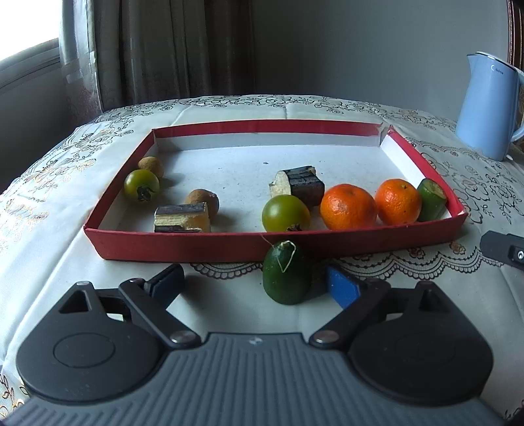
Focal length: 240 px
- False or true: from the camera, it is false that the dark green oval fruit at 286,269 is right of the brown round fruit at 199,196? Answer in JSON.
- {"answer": "false"}
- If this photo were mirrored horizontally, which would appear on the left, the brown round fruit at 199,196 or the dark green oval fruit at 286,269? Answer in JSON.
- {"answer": "the dark green oval fruit"}
